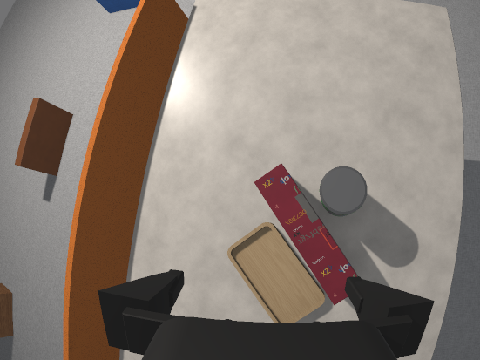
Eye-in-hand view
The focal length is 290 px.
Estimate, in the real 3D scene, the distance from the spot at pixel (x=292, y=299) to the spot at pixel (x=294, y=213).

20cm.

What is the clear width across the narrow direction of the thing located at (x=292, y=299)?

9cm.

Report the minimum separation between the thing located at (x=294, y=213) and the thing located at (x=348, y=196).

2cm.

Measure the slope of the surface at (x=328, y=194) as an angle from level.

0°.

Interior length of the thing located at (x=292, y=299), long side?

18cm.

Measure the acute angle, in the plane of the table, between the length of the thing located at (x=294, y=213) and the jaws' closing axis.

54°.

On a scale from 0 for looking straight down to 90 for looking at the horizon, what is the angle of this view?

20°.

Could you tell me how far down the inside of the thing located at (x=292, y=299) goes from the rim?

1cm.

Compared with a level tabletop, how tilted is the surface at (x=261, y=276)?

0°.

